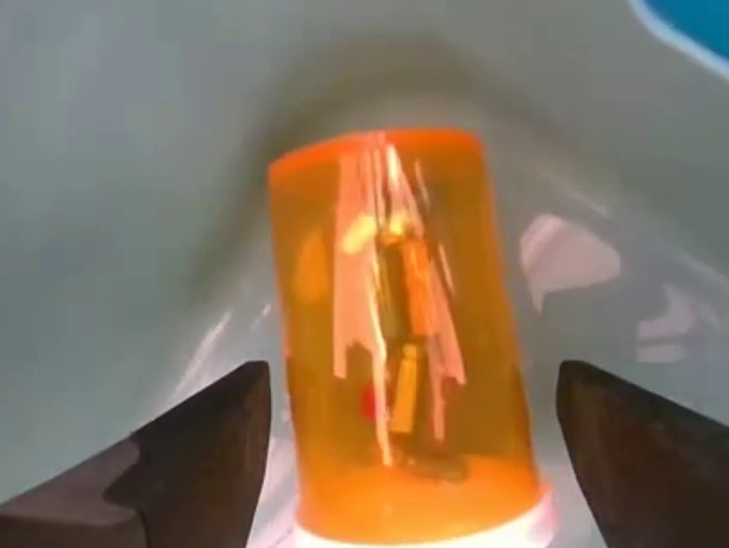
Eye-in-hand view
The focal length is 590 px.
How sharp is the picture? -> Soft and rather blurry
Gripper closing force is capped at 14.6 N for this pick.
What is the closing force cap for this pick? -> 14.6 N
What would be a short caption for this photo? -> Gripper reaching for an orange bottle
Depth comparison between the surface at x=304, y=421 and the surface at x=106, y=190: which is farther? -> the surface at x=304, y=421
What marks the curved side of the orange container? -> Pale, jagged, streaky reflections
